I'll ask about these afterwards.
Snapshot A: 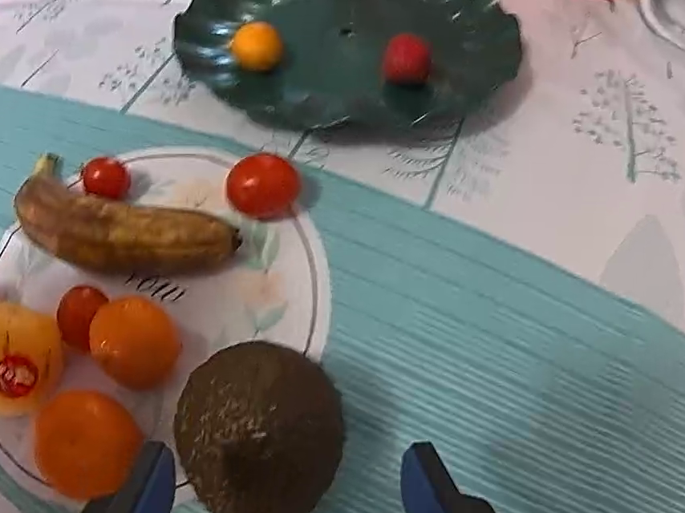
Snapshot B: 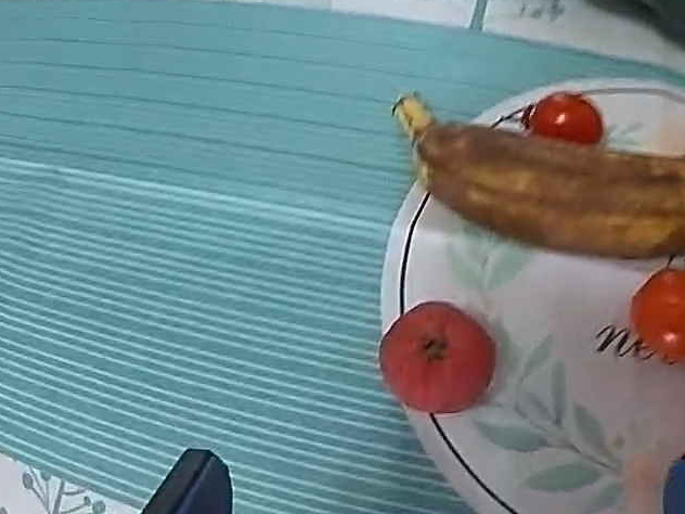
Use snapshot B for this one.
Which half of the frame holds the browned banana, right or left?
right

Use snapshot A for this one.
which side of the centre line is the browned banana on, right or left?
left

